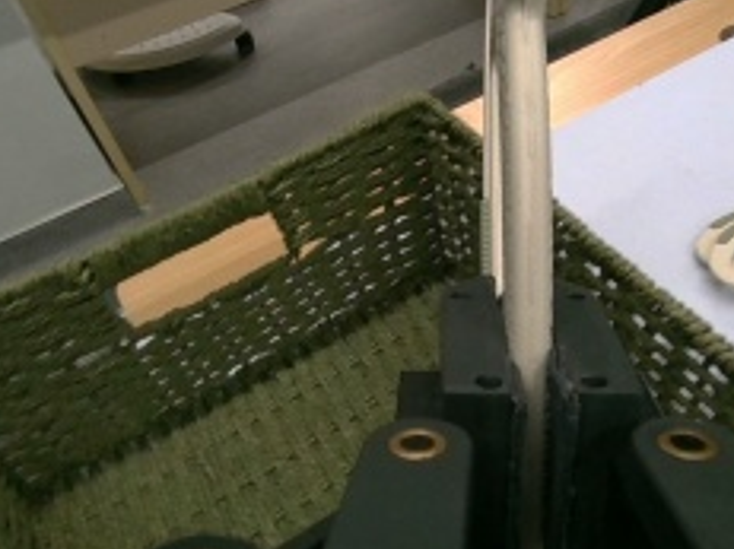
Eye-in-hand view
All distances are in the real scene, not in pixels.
Query: how far away is the spot at column 621, row 369 from the spot at column 659, row 1
Round it. Use a full sentence.
Result: From the spot at column 659, row 1 to the spot at column 621, row 369 it is 1.7 m.
Query: Order the spot at column 74, row 144 and the spot at column 351, row 112 by distance to the camera: which is closest? Use a full sentence.
Result: Of the spot at column 74, row 144 and the spot at column 351, row 112, the camera is closer to the spot at column 74, row 144.
Query: How much distance separates the camera from the spot at column 608, row 11? Round it. Use a full sentence.
Result: The scene depth at the spot at column 608, row 11 is 1.8 m.
